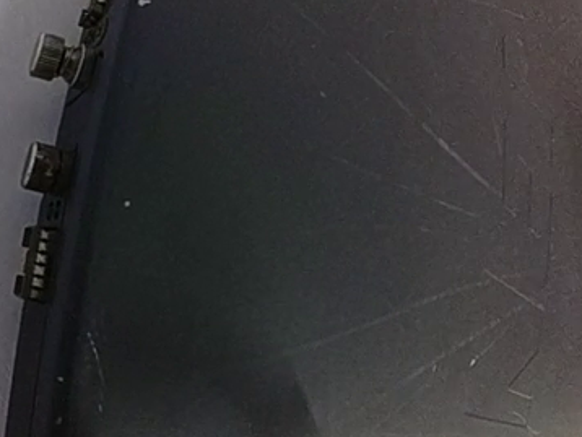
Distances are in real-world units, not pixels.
Input: What's the distance between pixel <41, 429> and pixel <415, 177>?
Output: 10 centimeters
Input: How far off is pixel <15, 114> from whoever took this picture?
Output: 12 centimeters
Input: Along the camera's optical axis, how much farther is pixel <415, 177> than pixel <134, 112>?
Output: 5 centimeters
Input: Let me know the depth of pixel <469, 54>.
Output: 16 centimeters
Input: need distance pixel <469, 54> to pixel <260, 212>
Output: 10 centimeters
